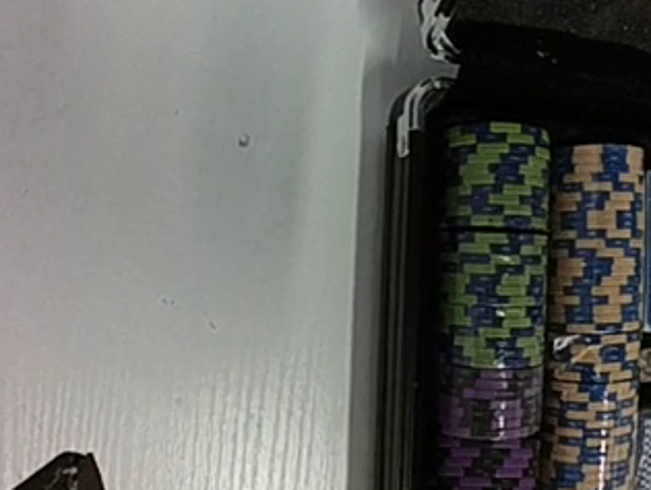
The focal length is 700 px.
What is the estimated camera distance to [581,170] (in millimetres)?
234

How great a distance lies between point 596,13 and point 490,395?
13.7 cm

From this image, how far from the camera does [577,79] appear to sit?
0.763 ft

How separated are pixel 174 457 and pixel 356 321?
0.082m

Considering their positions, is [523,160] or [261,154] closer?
[523,160]

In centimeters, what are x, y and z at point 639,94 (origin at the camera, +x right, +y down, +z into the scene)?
(11.7, -5.5, 24.0)

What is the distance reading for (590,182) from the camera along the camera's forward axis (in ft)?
0.764

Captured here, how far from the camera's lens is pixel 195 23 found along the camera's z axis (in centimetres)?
24.2

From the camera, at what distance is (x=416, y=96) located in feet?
0.743

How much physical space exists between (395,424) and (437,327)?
3.5 cm

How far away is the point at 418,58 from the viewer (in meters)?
0.263

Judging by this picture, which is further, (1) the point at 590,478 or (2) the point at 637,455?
(2) the point at 637,455

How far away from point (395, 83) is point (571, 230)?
86 millimetres

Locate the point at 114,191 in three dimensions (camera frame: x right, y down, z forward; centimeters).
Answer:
(-7.3, -1.7, 23.5)

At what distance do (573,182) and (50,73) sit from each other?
18.7 cm

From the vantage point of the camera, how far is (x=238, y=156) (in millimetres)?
246

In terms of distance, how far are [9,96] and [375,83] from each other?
0.134 m

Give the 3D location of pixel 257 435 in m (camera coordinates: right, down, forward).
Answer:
(-0.025, 0.068, 0.247)

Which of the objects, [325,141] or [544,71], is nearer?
[544,71]

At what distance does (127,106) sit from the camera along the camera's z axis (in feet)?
0.773

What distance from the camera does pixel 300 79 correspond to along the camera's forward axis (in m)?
0.251
